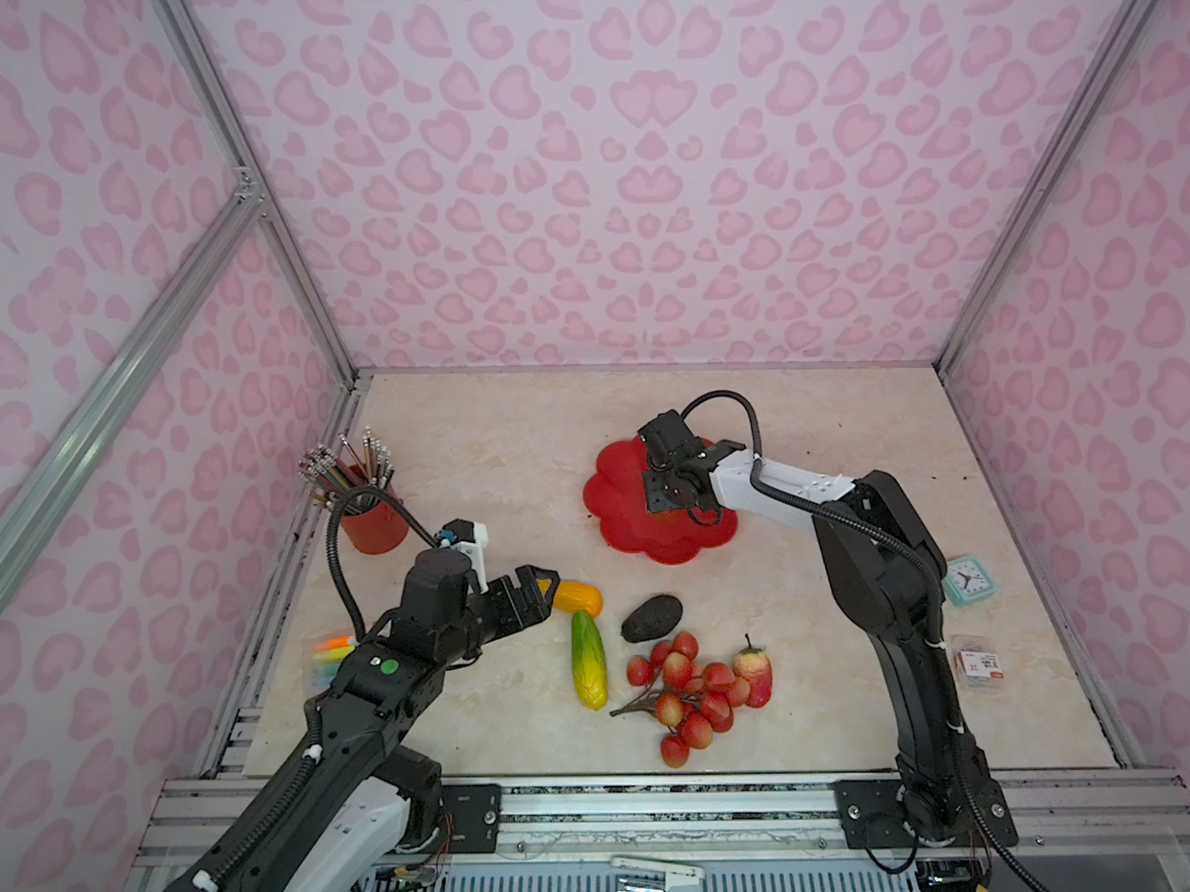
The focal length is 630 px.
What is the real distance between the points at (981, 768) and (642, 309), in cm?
83.8
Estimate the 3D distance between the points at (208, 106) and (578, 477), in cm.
74.9
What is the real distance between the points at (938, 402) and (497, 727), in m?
0.96
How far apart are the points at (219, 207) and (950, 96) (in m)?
1.05
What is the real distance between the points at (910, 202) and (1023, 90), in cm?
19.6
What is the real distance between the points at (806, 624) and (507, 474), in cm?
53.6
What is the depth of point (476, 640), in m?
0.69
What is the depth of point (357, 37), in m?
0.82
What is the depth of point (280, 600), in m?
0.97
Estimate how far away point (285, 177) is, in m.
0.96
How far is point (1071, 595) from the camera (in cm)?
95.4
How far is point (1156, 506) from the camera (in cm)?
80.7
